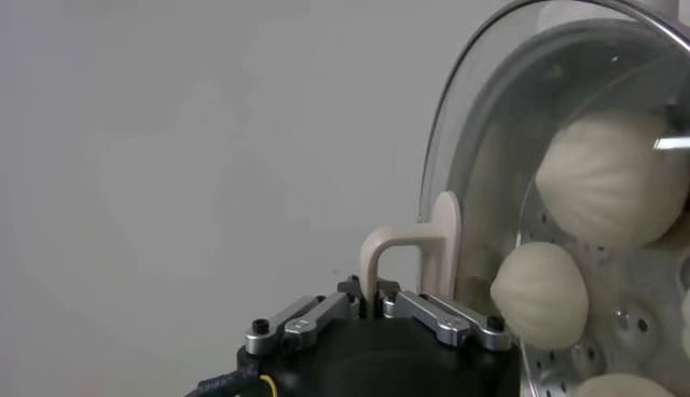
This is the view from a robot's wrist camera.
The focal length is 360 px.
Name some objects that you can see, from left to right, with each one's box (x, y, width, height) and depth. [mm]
- white steamed bun: [491, 243, 98, 105], 246 mm
- white steamed bun: [536, 110, 154, 137], 188 mm

